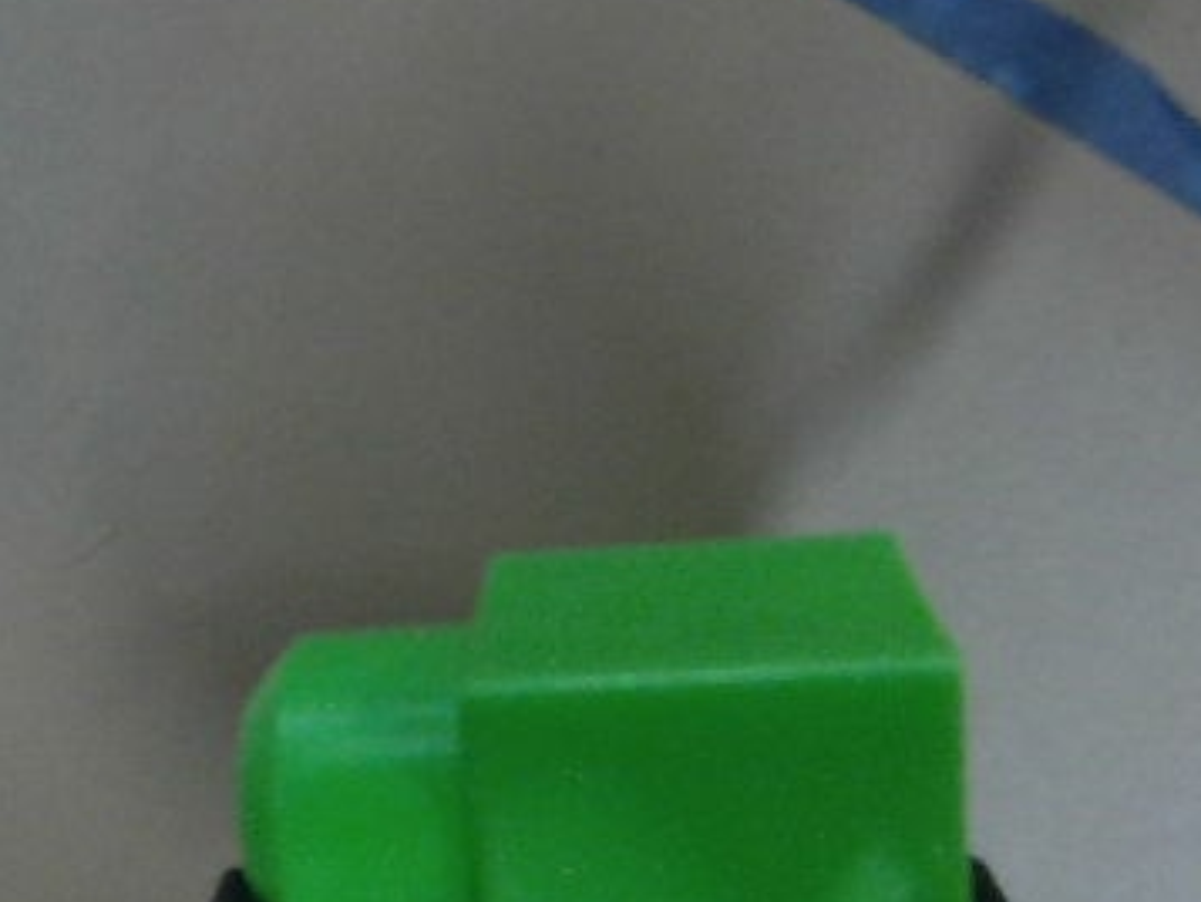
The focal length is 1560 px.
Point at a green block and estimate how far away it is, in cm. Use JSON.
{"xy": [650, 802], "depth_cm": 11.7}
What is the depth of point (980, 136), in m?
0.17
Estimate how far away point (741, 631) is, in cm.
12.1
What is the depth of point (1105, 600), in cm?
17.5
